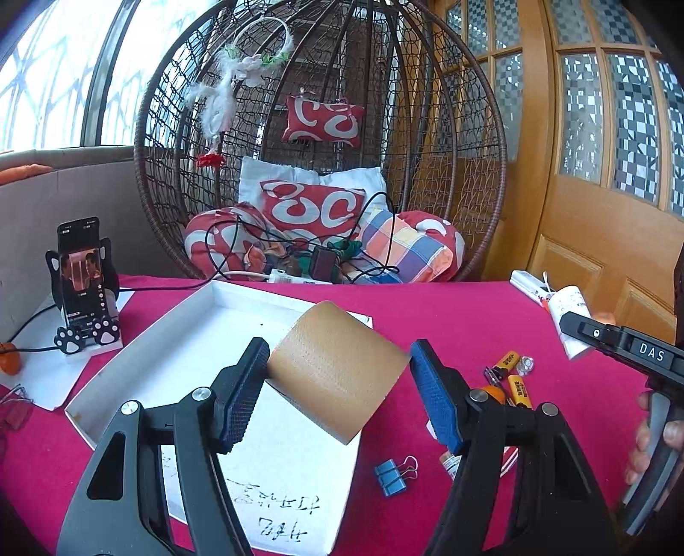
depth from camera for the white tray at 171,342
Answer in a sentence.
The camera is separated from the white tray at 171,342 by 11.1 in.
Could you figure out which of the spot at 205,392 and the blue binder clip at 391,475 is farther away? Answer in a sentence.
Measured from the camera, the farther of the spot at 205,392 and the blue binder clip at 391,475 is the blue binder clip at 391,475.
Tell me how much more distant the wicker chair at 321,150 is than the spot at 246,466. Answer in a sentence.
Relative to the spot at 246,466, the wicker chair at 321,150 is further back by 33.4 in.
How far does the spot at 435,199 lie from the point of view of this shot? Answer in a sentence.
The distance between the lens and the spot at 435,199 is 33.7 in.
